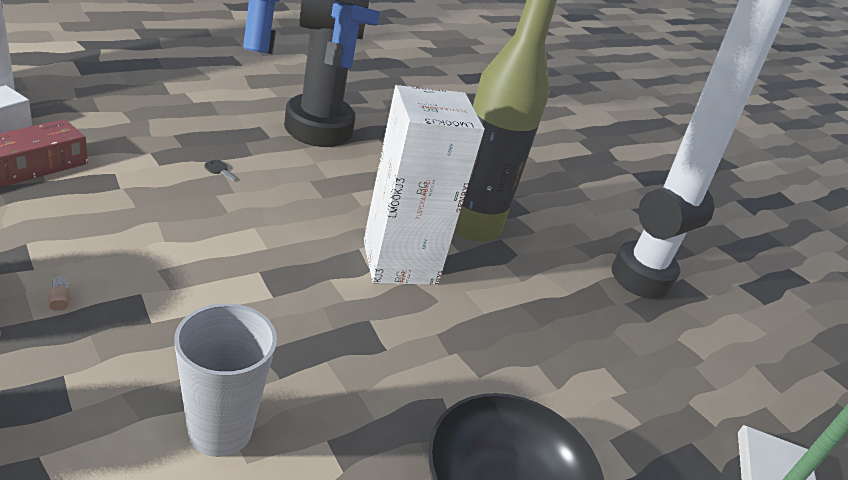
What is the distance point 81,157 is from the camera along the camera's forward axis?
2.567ft

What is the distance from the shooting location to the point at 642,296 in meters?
0.81

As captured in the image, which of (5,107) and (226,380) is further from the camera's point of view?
(5,107)

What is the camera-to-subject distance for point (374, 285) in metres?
0.73

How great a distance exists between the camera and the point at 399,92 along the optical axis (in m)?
0.67

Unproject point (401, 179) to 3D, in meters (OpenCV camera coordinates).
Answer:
(-0.021, -0.057, 0.660)

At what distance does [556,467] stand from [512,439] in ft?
0.14

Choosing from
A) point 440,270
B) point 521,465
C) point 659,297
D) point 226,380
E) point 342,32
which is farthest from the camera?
point 659,297

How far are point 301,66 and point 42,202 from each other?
49.4 centimetres

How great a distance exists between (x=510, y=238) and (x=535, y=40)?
0.806 feet

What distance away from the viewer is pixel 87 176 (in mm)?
776

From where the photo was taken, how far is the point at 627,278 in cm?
81.2

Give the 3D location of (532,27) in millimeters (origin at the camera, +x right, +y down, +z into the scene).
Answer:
(108, -212, 705)

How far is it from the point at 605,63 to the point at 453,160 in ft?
2.90

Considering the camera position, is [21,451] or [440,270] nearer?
[21,451]

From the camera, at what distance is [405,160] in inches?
25.51

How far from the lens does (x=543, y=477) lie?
581 mm
